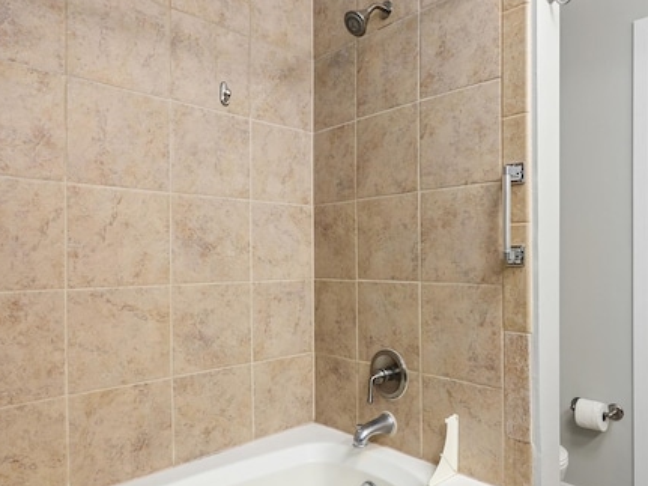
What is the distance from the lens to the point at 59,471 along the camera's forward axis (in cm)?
124

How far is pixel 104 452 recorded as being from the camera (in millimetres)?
1302

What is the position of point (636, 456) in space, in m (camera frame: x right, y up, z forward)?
(1.23, -0.84, 1.79)

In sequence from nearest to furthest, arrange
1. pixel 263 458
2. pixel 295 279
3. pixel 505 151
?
pixel 505 151, pixel 263 458, pixel 295 279

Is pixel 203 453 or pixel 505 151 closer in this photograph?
pixel 505 151

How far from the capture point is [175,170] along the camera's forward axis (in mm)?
1442

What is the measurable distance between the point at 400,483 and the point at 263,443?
0.49 metres

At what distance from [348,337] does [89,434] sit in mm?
782

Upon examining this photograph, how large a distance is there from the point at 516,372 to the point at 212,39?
4.25ft

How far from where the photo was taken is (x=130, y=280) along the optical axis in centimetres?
136

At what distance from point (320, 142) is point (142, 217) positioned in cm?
67

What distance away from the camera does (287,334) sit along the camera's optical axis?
5.54 feet

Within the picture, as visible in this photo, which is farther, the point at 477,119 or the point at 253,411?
the point at 253,411

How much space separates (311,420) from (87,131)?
1175 mm

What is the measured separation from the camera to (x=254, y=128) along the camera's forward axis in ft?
5.32

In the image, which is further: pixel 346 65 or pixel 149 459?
pixel 346 65

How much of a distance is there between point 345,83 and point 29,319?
1.14 meters

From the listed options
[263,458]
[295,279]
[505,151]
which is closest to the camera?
[505,151]

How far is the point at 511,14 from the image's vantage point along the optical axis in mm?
1210

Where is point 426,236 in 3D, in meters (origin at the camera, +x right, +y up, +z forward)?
(0.30, 0.02, 1.38)

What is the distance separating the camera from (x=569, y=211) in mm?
2024

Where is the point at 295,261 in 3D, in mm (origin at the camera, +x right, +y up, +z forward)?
(-96, -65, 1721)

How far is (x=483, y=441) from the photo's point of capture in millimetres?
1238
